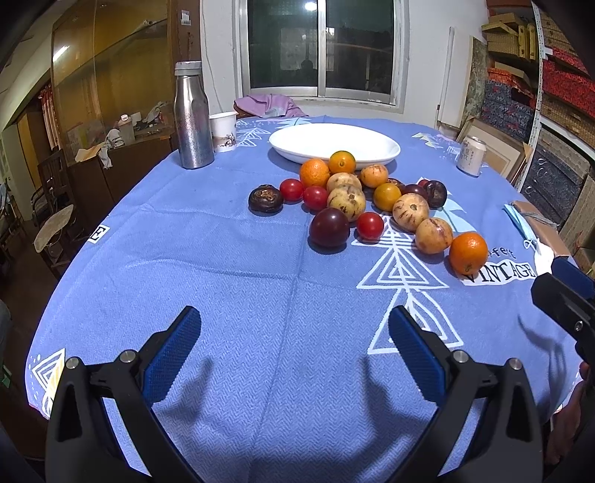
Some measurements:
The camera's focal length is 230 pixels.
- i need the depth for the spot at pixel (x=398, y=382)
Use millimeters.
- Approximately 125 mm.
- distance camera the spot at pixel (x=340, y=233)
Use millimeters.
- Roughly 213 mm.
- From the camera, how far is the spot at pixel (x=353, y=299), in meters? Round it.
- 0.18 m.
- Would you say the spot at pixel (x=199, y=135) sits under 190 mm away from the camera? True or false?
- False.
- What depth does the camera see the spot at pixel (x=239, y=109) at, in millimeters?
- Around 1129 mm.
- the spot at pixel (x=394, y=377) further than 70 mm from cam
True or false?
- True.
